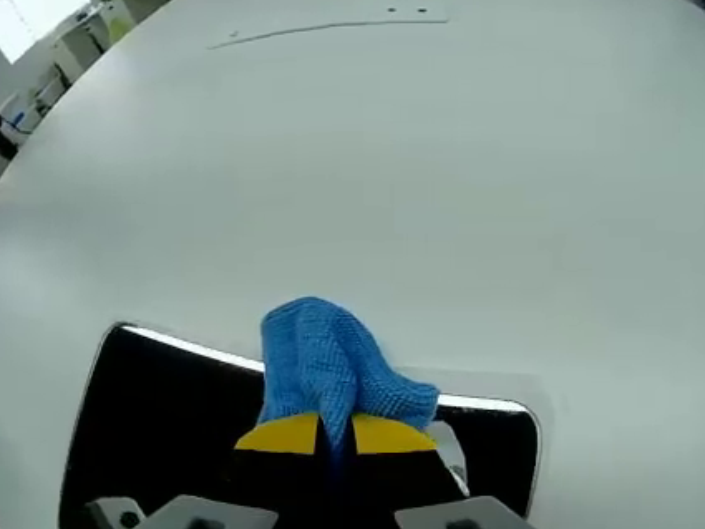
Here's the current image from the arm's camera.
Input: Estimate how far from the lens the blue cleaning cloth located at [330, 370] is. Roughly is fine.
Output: 0.11 m
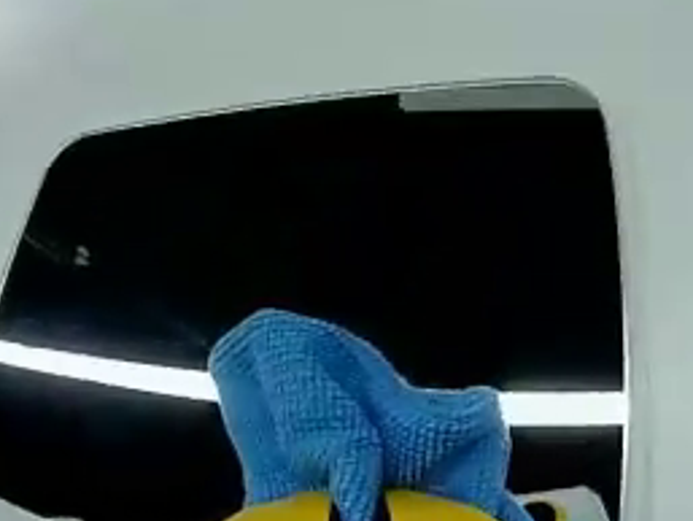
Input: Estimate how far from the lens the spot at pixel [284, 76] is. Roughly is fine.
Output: 0.22 m
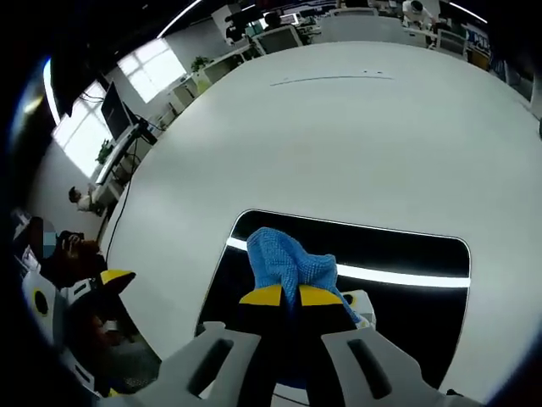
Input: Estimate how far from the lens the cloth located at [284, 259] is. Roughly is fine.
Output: 0.11 m
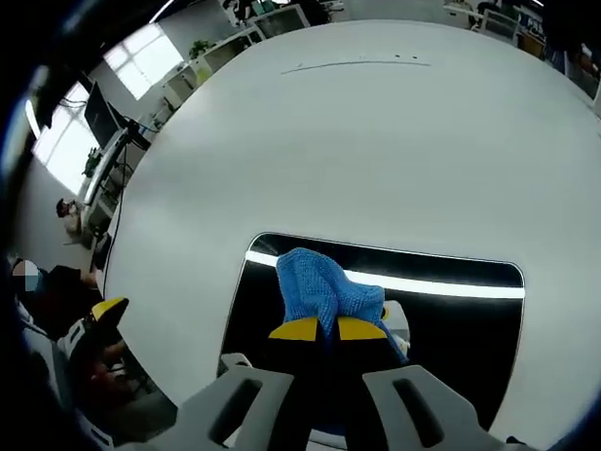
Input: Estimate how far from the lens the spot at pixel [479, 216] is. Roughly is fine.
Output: 0.12 m
